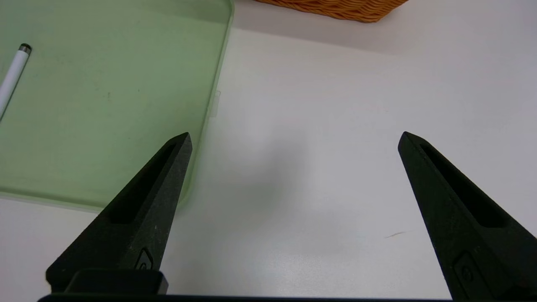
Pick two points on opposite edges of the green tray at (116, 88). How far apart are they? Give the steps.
True size ≈ 19.9 cm
Opposite edges: (9, 103), (211, 103)
Size in pixels = 211 - 9 = 202 px
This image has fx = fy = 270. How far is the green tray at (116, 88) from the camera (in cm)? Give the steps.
Depth = focal length × true size / size in pixels = 270 × 19.9 / 202 = 26.6 cm
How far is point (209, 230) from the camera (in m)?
0.249
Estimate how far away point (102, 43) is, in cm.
29.7
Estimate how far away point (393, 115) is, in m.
0.300
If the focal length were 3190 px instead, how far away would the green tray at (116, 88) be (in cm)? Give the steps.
Depth = focal length × true size / size in pixels = 3190 × 19.9 / 202 = 314.3 cm
